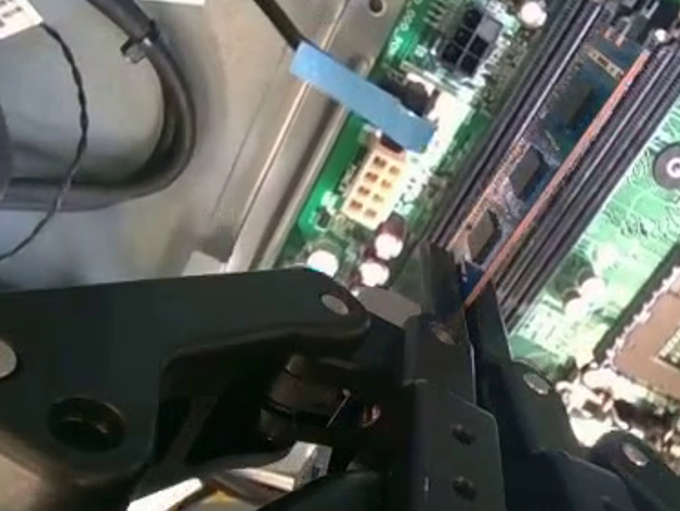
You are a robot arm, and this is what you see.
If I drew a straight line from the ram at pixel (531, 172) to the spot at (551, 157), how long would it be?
~0.006 m.
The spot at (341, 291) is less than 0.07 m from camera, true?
Nope.
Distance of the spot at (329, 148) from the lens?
~0.189 m.
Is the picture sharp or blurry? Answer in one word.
Blurry
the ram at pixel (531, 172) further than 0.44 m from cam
Nope.
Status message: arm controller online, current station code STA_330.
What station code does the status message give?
STA_330
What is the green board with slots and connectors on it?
It is a computer motherboard.
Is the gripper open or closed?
The gripper looks closed or nearly closed, with its fingertips close together.
